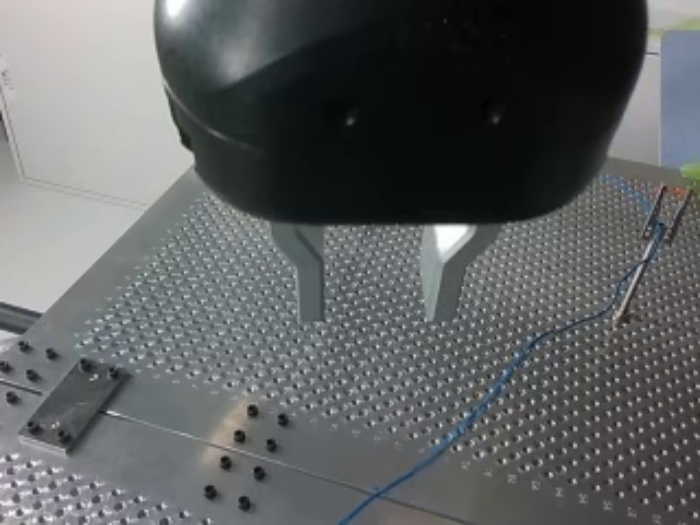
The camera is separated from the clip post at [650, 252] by 709 mm.
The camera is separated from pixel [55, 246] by 1898 mm.
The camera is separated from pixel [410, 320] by 728 mm.
